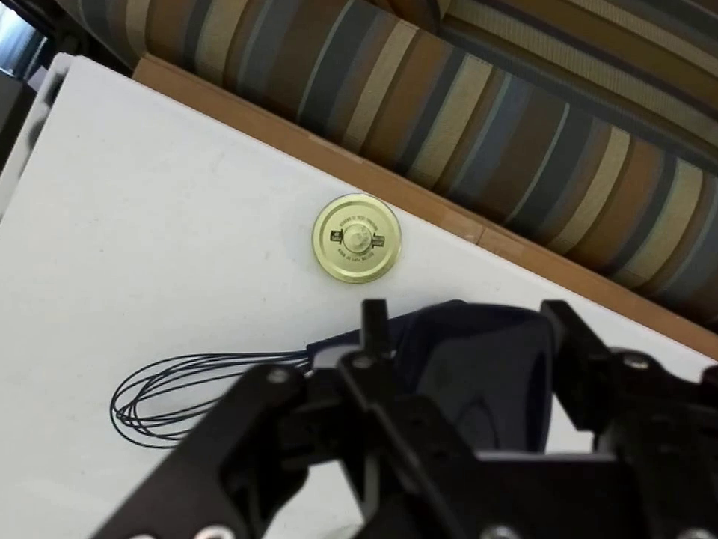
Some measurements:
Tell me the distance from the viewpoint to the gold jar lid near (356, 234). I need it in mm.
The depth is 410 millimetres.
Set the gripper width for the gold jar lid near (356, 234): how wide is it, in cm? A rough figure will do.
roughly 7 centimetres
